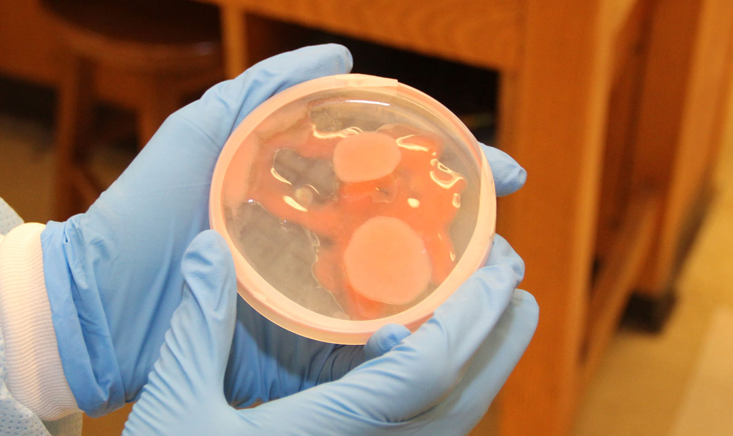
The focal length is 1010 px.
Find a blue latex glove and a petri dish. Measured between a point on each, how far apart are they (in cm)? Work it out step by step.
Blue latex glove: at (151, 246), depth ≈ 37.3 cm
Petri dish: at (352, 206), depth ≈ 35.2 cm
Gap across the image ≈ 7.6 cm
Depth gap = 37.3 − 35.2 = 2.1 cm
Straight-line distance = √(gap across the image² + depth gap²) = √(7.6² + 2.1²) = 7.9 cm
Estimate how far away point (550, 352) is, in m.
0.497
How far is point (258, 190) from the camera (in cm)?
35.6
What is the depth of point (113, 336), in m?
0.367
